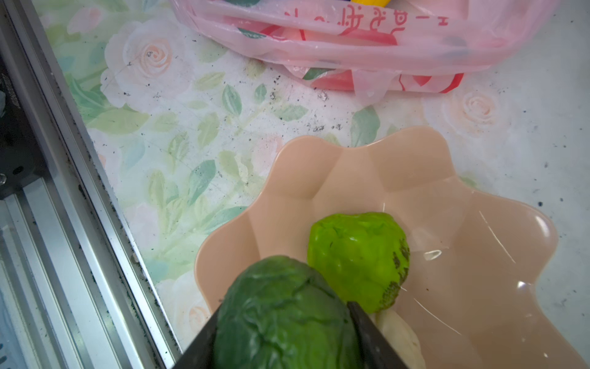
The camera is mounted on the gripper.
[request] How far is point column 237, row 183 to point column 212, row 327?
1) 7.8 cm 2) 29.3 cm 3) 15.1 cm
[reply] 3
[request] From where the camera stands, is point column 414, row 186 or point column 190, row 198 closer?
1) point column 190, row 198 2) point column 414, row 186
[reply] 2
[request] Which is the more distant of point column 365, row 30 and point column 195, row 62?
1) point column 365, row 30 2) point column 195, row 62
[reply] 2
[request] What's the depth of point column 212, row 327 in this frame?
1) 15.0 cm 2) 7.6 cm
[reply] 2
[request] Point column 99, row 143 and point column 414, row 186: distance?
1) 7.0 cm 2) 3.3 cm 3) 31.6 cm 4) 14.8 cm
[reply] 3
